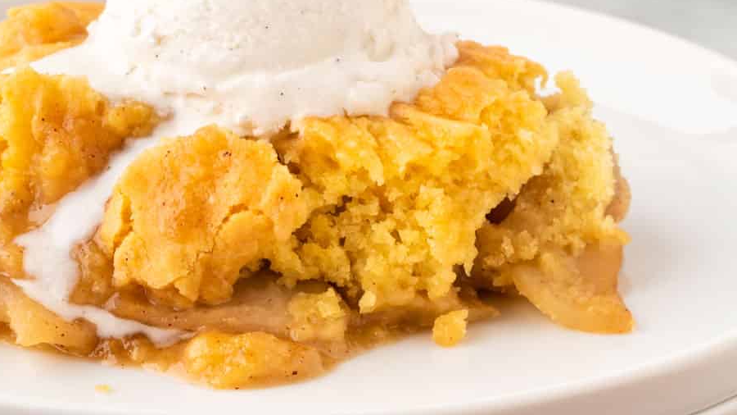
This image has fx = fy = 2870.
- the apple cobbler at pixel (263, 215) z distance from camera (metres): 0.528
